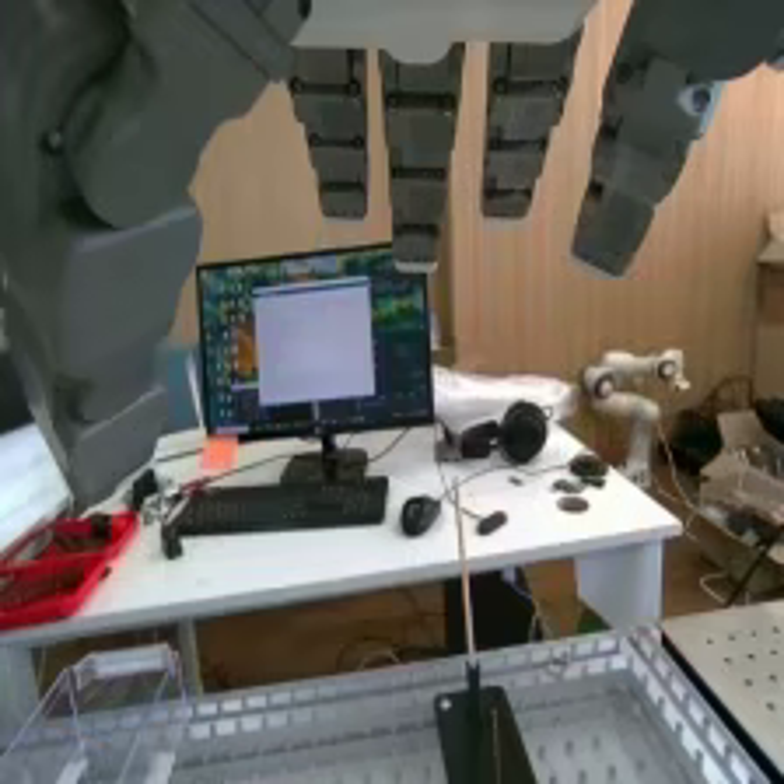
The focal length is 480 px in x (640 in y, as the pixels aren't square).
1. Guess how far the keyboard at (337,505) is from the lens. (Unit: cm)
97.3
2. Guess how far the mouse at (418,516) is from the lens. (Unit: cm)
87.9
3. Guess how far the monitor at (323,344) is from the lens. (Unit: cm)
111.3
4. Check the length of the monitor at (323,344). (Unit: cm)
52.7
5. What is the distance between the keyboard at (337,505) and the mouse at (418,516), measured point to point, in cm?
18.5
